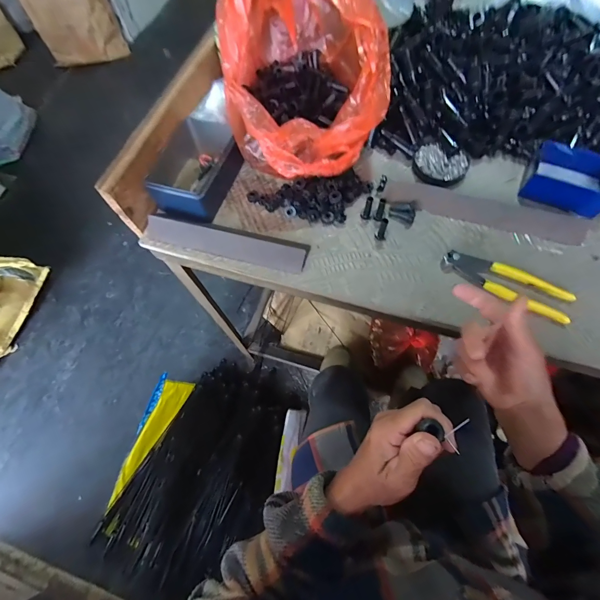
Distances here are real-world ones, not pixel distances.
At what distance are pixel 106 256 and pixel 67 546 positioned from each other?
1.193 meters

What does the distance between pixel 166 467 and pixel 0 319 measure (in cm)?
93.4

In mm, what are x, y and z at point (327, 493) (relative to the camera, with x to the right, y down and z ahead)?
(26, 181, 300)

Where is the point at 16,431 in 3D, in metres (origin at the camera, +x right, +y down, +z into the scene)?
(-1.092, 0.508, 1.235)

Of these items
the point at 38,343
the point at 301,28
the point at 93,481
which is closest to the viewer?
the point at 301,28

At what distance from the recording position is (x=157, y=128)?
0.467 m

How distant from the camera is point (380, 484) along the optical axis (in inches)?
10.13

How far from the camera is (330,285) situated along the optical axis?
0.448m

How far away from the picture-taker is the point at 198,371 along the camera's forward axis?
1264mm

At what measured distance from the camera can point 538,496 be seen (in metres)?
0.309

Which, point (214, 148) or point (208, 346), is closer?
point (214, 148)

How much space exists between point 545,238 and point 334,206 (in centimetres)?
30.6

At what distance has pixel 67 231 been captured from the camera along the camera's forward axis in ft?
7.008

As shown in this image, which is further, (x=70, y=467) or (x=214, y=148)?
(x=70, y=467)

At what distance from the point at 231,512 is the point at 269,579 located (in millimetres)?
765

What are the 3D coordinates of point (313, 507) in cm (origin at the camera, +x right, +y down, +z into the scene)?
(1.3, 18.9, 29.2)

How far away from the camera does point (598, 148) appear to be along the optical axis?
0.512 metres

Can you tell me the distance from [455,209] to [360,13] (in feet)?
0.964

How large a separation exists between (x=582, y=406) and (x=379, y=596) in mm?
1079

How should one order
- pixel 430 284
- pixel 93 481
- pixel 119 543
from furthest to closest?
1. pixel 93 481
2. pixel 119 543
3. pixel 430 284

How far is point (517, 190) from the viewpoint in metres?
0.509

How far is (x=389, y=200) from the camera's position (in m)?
0.495

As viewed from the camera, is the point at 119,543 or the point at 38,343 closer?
the point at 119,543
